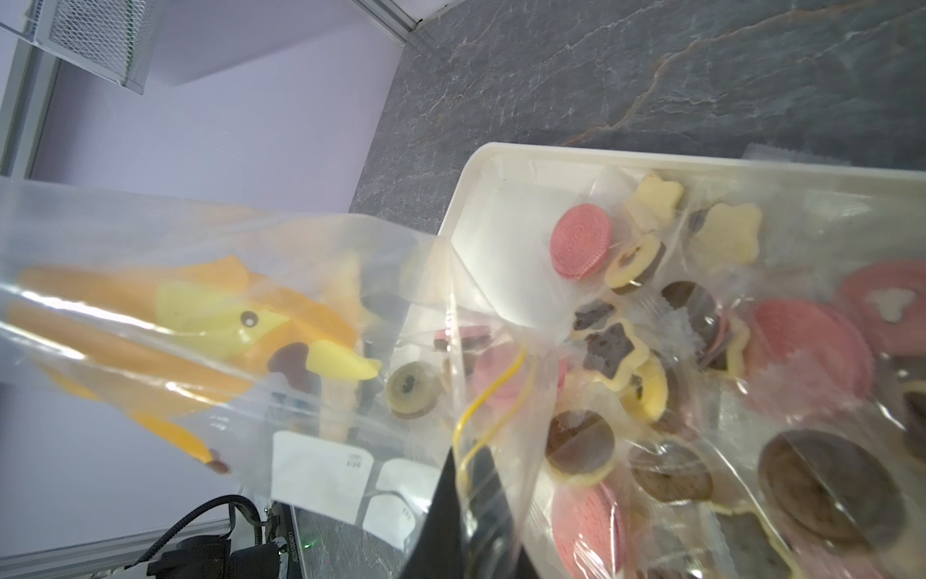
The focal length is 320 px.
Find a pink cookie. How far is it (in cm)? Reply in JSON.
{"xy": [580, 242], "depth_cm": 19.4}
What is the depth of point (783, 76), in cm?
15.6
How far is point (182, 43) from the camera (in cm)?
46.2
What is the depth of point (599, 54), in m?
0.242
